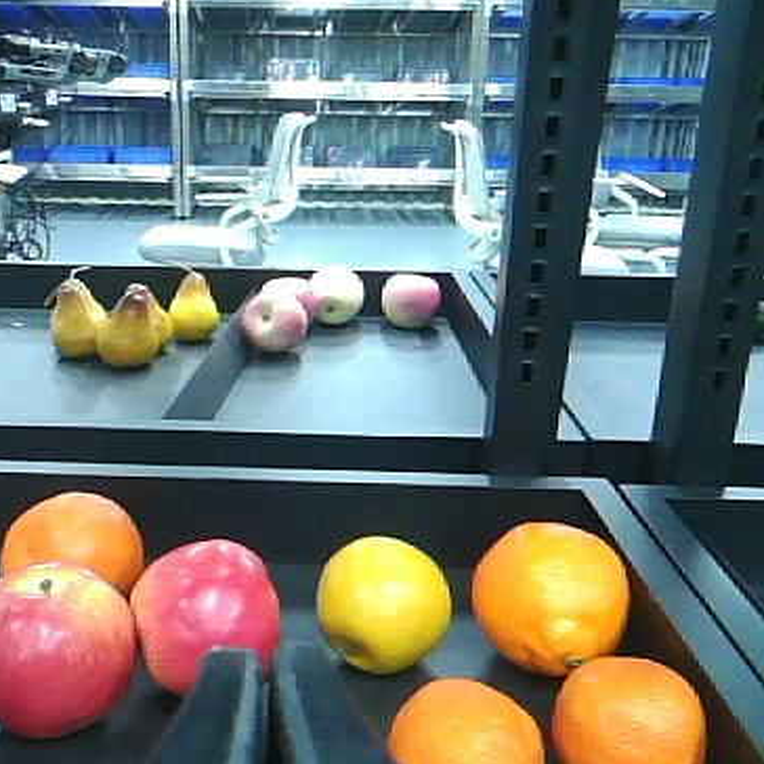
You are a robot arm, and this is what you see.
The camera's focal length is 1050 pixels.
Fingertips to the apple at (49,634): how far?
roughly 0.446 metres
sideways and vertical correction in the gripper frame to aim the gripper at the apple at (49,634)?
left by 0.104 metres and down by 0.207 metres
